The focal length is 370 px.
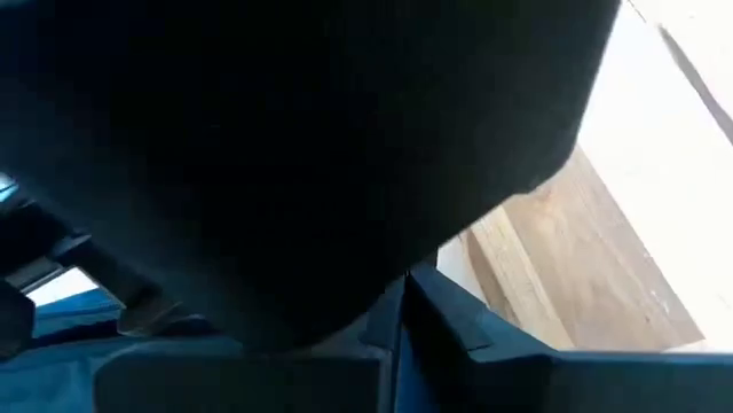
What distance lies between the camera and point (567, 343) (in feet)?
0.530

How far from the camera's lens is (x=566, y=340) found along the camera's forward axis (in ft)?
0.532

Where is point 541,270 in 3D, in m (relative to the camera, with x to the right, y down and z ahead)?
(0.080, 0.028, 0.172)

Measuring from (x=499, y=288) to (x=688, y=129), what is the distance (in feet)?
0.355

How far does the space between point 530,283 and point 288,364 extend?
0.162 m

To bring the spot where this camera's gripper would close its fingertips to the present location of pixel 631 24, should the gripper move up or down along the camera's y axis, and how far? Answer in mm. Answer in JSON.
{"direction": "up", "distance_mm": 110}

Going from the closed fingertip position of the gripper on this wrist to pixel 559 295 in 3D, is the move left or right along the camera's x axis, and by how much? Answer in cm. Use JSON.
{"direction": "right", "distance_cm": 7.6}

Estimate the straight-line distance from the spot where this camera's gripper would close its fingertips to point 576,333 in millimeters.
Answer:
102

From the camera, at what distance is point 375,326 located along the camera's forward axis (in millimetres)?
65

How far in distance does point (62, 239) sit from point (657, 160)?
0.216 meters

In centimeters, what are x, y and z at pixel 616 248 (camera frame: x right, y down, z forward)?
(10.9, 1.7, 16.3)

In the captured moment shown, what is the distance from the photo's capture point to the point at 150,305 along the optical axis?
8.3 cm

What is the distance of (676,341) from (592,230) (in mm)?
53

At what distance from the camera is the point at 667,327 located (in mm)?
150

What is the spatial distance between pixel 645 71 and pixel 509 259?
0.110 meters

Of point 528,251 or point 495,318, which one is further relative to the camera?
point 528,251

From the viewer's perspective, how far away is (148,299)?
0.084 m

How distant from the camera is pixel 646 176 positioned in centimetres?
16.4

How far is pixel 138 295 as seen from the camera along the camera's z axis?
84 mm

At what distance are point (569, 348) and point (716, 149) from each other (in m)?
0.105

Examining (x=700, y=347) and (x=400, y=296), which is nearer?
(x=400, y=296)

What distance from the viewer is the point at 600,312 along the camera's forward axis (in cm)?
16.0

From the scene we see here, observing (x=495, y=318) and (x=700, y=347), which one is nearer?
(x=495, y=318)

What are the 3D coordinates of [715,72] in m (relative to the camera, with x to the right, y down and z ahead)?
(0.153, -0.061, 0.163)

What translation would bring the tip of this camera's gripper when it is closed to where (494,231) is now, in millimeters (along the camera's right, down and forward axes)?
(52, -9, 74)
